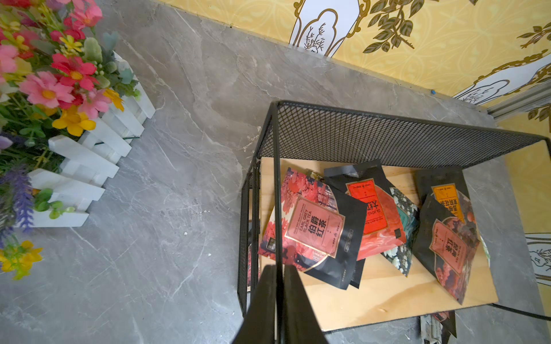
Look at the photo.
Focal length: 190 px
In this image, the depth of the flower planter is roughly 25.1cm.
To grasp the flower planter, the jaws have to slide left.
